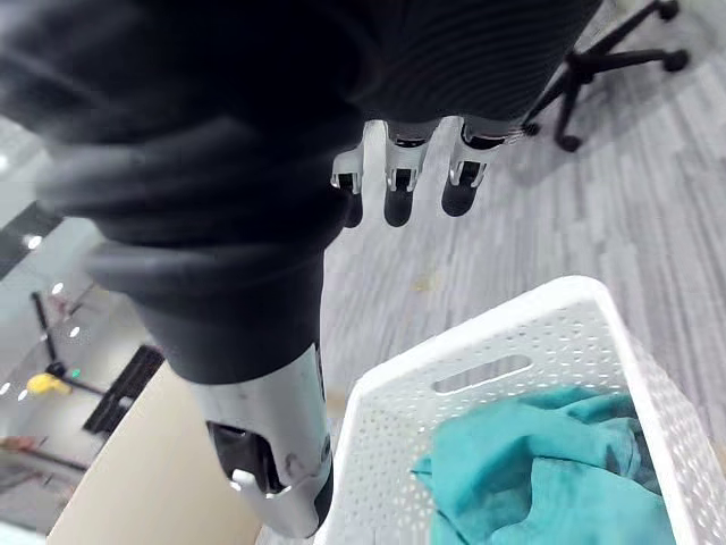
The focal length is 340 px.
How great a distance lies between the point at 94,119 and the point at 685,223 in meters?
1.02

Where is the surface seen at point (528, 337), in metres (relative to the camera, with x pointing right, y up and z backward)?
(0.152, -0.046, -0.300)

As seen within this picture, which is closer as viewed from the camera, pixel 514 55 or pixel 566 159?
pixel 514 55

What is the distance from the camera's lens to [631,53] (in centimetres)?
108.1

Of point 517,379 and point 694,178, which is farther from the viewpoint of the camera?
point 694,178

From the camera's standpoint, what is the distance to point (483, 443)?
32.2cm

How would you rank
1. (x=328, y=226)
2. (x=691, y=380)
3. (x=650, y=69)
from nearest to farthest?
(x=328, y=226), (x=691, y=380), (x=650, y=69)

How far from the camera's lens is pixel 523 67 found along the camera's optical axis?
0.07 meters

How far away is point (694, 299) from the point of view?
64.6 cm

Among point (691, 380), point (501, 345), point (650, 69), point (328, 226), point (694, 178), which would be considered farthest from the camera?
point (650, 69)

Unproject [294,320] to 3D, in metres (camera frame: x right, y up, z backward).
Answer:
(-0.011, -0.007, -0.064)

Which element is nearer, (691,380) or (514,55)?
(514,55)

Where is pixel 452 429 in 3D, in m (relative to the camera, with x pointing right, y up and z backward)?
(0.106, -0.157, -0.371)

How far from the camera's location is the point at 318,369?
76 mm

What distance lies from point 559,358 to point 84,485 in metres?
0.53

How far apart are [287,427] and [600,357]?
311mm

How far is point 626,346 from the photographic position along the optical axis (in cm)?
21.9

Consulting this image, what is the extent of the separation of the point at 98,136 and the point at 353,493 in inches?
14.68

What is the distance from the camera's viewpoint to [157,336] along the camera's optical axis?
0.06 m

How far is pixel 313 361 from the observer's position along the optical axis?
0.07 meters

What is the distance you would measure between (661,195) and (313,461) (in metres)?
1.07

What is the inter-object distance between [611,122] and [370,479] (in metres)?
1.29

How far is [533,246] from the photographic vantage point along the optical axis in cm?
108.4
